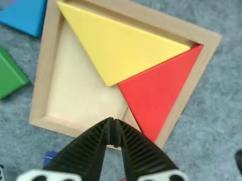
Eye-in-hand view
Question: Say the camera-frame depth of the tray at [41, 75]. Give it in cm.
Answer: 13.4 cm

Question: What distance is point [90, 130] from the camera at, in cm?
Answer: 10.3 cm

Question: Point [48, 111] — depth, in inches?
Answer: 6.0 in

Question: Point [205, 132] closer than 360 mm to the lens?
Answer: yes

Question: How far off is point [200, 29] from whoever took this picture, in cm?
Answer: 11.8 cm

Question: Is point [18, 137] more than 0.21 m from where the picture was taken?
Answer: no

